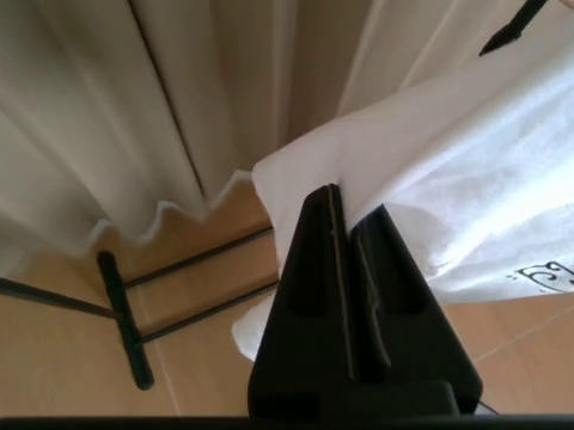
What's the depth of the spot at (243, 216) in this frame? Round it.
128 cm
How far away does the spot at (530, 380) sit from the point where this was shot? Round it.
114 cm
Camera distance of the spot at (492, 364)? Round it.
115 cm
How much distance separates the camera from the spot at (160, 375)? Round it.
111 cm
How far is the spot at (517, 355) from where the picture was taken? Round it.
116 cm
